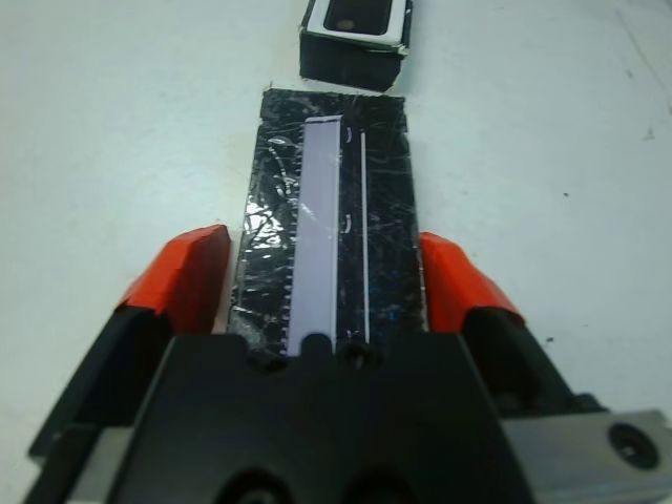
closer to camera (the box at pixel (353, 54) vs the lid at pixel (331, 221)):
lid
the point at (323, 107) distance from viewpoint (centimetres):
11.6
larger camera distance the point at (596, 108) or the point at (37, 273):
point at (596, 108)
